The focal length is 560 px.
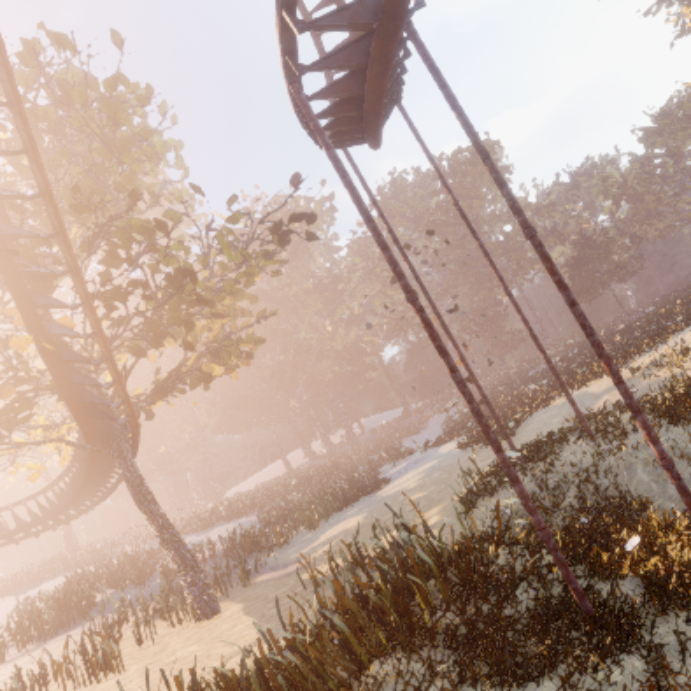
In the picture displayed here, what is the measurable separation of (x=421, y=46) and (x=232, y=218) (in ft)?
37.1

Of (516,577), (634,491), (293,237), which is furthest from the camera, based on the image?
(293,237)

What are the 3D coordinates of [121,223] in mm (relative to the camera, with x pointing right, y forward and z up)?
(-5972, 15924, 3324)

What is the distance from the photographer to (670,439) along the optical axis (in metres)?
12.3

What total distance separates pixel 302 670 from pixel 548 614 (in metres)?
3.81

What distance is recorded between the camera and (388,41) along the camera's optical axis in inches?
295

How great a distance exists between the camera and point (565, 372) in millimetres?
33600

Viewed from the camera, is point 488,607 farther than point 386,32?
Yes

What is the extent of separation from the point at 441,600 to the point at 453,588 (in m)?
0.39

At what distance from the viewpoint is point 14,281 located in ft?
45.4

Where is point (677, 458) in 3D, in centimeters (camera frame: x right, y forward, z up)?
(733, 1167, -248)

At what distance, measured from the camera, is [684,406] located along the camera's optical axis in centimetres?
1307

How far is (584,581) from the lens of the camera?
350 inches

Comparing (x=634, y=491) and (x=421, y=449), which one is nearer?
(x=634, y=491)

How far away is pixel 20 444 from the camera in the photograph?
1756 centimetres

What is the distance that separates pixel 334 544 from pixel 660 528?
13.9m

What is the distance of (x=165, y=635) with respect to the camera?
17.9 meters

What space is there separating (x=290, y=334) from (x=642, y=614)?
179 ft

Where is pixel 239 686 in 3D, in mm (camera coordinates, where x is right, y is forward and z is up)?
(-1819, 10189, -6028)

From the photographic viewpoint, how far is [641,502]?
11.2m

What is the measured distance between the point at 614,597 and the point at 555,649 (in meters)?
1.28

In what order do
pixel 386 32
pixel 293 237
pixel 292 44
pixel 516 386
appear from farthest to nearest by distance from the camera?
pixel 293 237 → pixel 516 386 → pixel 292 44 → pixel 386 32

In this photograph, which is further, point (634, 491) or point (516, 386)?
point (516, 386)
